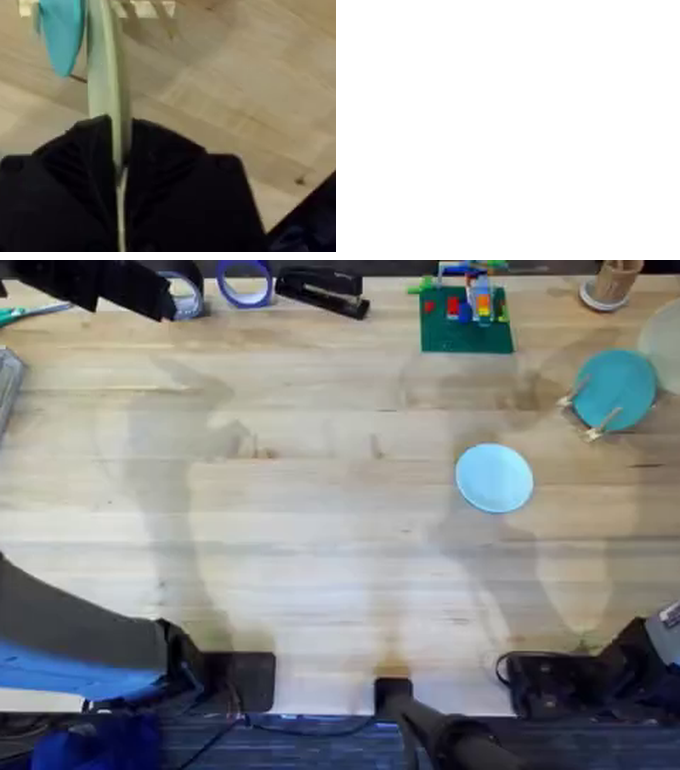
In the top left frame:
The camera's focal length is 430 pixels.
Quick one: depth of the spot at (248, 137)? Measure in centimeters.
About 48.7 centimeters.
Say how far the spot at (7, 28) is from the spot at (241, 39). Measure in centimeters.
I'd say 21.1 centimeters.
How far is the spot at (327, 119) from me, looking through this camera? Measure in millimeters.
496 millimeters.
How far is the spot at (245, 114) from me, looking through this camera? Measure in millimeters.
Roughly 464 millimeters.
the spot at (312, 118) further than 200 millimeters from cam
Yep.
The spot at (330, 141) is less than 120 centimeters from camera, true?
Yep.
